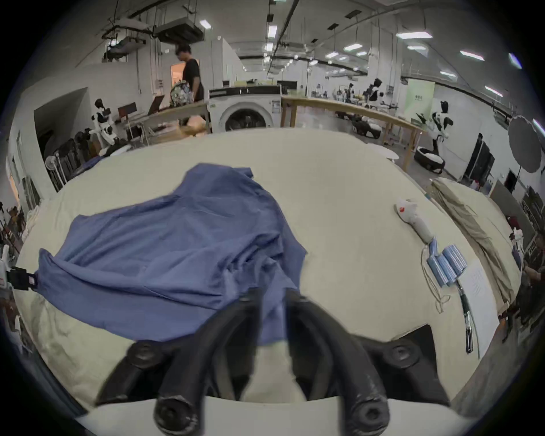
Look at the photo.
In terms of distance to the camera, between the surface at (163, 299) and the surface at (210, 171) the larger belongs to the surface at (210, 171).
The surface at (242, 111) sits 1152 mm from the camera.
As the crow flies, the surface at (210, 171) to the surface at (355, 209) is 326 mm.
